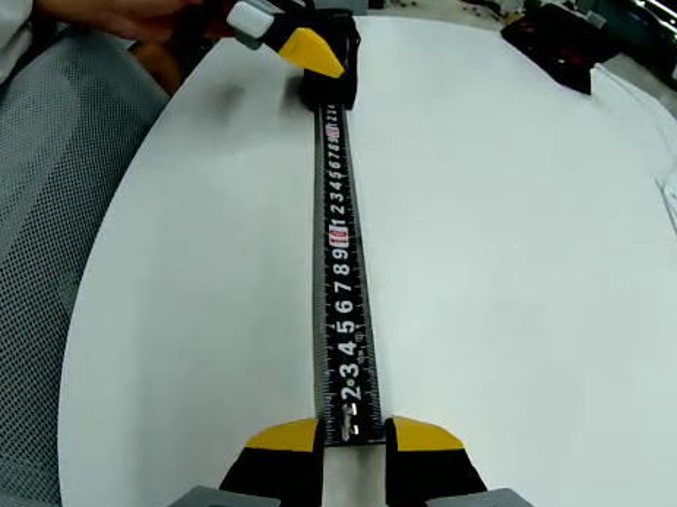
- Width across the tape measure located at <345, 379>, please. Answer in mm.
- Something like 25 mm.
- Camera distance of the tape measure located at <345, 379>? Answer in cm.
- Around 12.1 cm.
